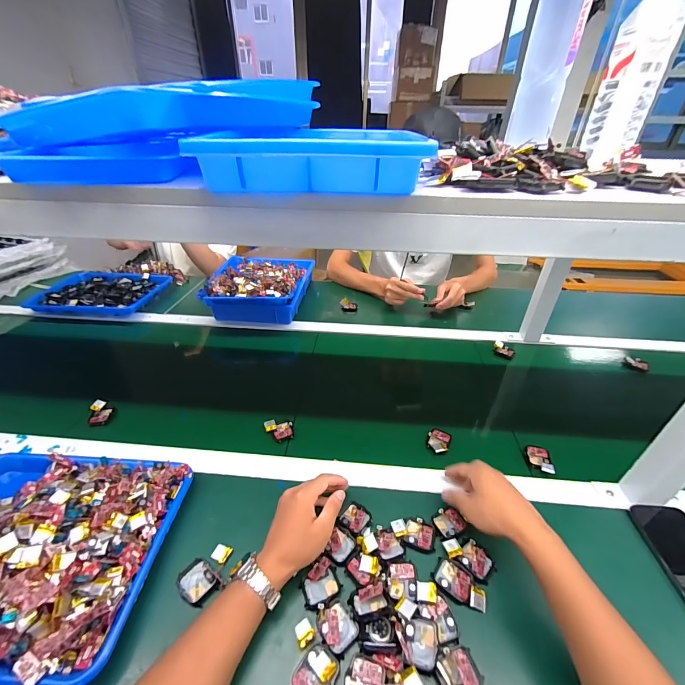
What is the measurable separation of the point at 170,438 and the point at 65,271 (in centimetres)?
85.4

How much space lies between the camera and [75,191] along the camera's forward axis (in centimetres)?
33.7

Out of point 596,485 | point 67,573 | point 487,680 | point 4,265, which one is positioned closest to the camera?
point 487,680

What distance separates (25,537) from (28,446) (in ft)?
0.72

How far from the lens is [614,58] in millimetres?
443

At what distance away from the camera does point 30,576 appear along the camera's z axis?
366 millimetres

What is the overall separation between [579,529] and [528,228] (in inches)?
19.29

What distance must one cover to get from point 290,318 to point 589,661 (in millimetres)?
762

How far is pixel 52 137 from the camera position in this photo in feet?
1.14

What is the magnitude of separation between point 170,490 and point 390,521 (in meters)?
0.32

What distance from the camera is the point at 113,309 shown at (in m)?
0.89

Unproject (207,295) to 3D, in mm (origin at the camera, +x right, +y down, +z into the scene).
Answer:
(-341, -118, 827)

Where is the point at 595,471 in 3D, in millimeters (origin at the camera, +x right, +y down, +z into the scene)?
(464, 236, 601)

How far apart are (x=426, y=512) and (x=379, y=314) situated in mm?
607

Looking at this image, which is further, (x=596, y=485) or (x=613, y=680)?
(x=596, y=485)

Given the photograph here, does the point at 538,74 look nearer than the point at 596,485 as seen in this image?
Yes

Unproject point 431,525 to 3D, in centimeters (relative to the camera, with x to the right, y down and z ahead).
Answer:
(12.3, 25.3, 45.5)

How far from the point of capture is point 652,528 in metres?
0.45

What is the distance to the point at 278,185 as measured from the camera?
0.30 m

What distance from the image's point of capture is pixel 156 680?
29.2 cm

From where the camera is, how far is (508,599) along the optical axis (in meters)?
0.39

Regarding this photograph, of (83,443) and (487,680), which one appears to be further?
(83,443)

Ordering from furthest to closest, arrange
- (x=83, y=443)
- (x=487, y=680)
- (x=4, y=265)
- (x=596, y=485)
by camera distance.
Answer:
1. (x=4, y=265)
2. (x=83, y=443)
3. (x=596, y=485)
4. (x=487, y=680)
